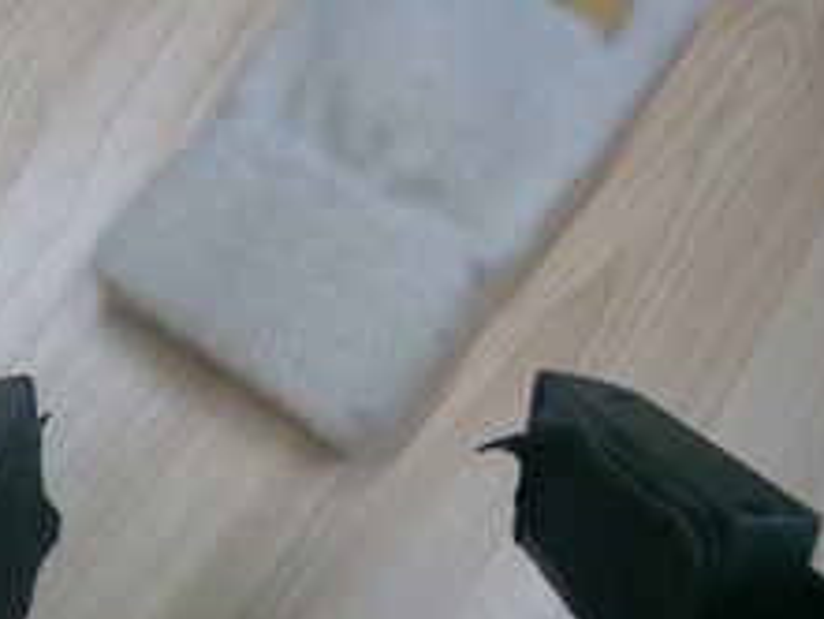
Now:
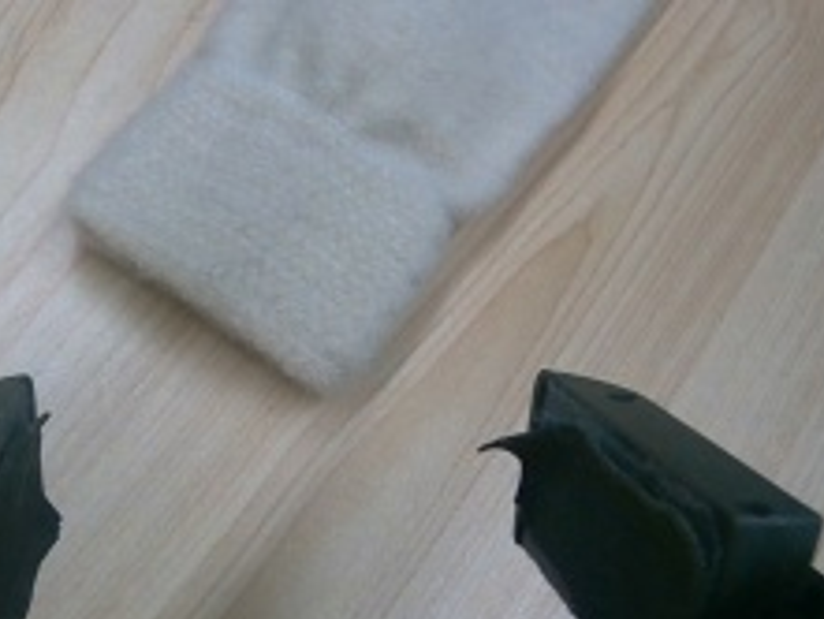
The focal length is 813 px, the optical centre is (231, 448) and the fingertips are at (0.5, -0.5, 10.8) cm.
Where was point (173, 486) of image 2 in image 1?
[201, 545]
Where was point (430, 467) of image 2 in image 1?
[456, 525]
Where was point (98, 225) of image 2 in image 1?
[126, 284]
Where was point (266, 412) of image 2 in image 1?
[292, 471]
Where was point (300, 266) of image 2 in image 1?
[327, 327]
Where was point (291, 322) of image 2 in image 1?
[319, 383]
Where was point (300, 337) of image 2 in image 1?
[328, 398]
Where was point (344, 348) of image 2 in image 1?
[372, 409]
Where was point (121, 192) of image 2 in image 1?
[148, 251]
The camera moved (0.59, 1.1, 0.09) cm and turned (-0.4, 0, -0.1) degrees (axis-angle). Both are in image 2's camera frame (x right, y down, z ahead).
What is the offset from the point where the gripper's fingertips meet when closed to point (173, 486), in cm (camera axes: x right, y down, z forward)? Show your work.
Same point in image 1: (201, 545)
Lens distortion: small
With the camera's turn undone = (201, 545) rotated by (0.4, 0, 0.1) degrees = (201, 539)
Disparity in y = 539 - 486 = 53 px
Pixels from centre = 539 - 448 = 91 px
Depth = (focal length · move down - pixels from centre · move ahead) / disparity = (813 · 1.1 - 91 · 0.09) / 53 = (894.3 - 8.19) / 53 = 886.11 / 53 = 16.7 cm
Right of the camera = (x - centre x) · depth / focal length = (173 - 231) · 16.7 / 813 = -1.2 cm
Down from the camera = (y - centre y) · depth / focal length = (486 - 448) · 16.7 / 813 = 0.8 cm
From the fingertips = (right, down, depth) - fingertips = (-1.2, 0.8, 16.7) - (0.5, -0.5, 10.8) = (-1.7, 1.3, 5.9) cm
Between the fingers? no
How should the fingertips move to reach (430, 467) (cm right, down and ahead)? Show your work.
Same point in image 1: (456, 525)
Lens distortion: small
With the camera's turn undone = (456, 525) rotated by (0.4, 0, 0.1) degrees = (456, 520)
Disparity in y = 520 - 467 = 53 px
Pixels from centre = 520 - 448 = 72 px
Depth = (focal length · move down - pixels from centre · move ahead) / disparity = (813 · 1.1 - 72 · 0.09) / 53 = (894.3 - 6.48) / 53 = 887.82 / 53 = 16.8 cm
Right of the camera = (x - centre x) · depth / focal length = (430 - 231) · 16.8 / 813 = 4.1 cm
Down from the camera = (y - centre y) · depth / focal length = (467 - 448) · 16.8 / 813 = 0.4 cm
From the fingertips = (right, down, depth) - fingertips = (4.1, 0.4, 16.8) - (0.5, -0.5, 10.8) = (3.6, 0.9, 6.0) cm
Between the fingers? no
